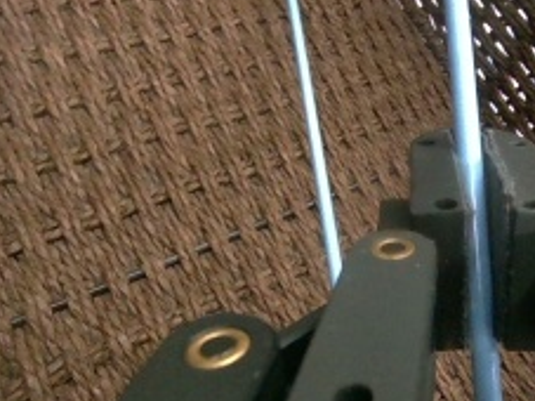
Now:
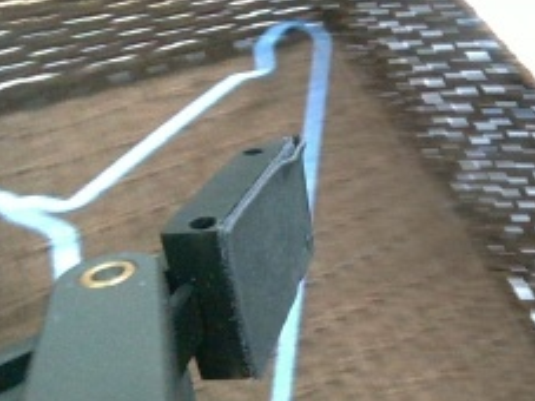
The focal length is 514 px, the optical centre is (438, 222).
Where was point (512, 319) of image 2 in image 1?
out of view
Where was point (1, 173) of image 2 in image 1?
out of view
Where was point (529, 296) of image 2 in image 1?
out of view
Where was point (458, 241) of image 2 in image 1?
hidden
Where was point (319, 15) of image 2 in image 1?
out of view
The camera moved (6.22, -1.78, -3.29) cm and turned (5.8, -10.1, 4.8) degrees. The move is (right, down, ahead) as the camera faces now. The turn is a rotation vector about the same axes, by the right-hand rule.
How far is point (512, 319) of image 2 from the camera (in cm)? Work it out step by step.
Same point in image 1: out of view, so can't triangulate
Depth by eye ~ 28.1 cm
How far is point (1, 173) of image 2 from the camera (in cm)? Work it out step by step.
Same point in image 1: out of view, so can't triangulate
Depth by eye ~ 26.5 cm
